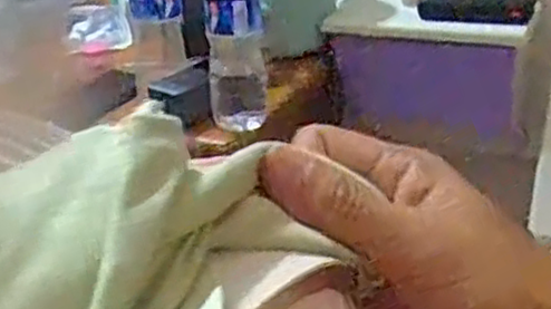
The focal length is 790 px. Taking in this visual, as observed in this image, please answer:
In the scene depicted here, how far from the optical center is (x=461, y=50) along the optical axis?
100.8 centimetres

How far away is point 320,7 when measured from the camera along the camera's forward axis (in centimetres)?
101.7

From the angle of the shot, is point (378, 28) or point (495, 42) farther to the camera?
point (378, 28)

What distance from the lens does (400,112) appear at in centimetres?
107.7

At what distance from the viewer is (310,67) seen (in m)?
1.011

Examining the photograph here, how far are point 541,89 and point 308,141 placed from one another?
0.740 metres

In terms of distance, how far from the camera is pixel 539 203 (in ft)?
3.217

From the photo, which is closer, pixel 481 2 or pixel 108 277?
pixel 108 277

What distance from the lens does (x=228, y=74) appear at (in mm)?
877

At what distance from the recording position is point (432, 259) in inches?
10.56

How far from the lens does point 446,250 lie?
26.5 cm

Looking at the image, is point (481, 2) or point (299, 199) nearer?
point (299, 199)

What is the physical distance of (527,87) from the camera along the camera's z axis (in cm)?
96.2

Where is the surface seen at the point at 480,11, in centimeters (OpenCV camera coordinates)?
(25.0, -17.5, 97.9)

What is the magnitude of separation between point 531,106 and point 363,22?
25.2 cm

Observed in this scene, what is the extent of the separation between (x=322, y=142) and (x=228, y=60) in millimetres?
602

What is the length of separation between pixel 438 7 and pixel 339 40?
0.153 metres

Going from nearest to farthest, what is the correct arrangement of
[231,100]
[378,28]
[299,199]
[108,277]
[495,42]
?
[108,277] → [299,199] → [231,100] → [495,42] → [378,28]

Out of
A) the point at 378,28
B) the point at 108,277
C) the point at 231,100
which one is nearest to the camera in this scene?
the point at 108,277

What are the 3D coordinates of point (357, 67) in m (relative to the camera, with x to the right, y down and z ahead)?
(0.113, -0.121, 1.101)

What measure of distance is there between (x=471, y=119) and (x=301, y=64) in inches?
8.86

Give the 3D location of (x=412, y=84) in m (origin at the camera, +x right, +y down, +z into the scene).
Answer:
(0.181, -0.094, 1.062)

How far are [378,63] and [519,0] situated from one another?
0.675 feet
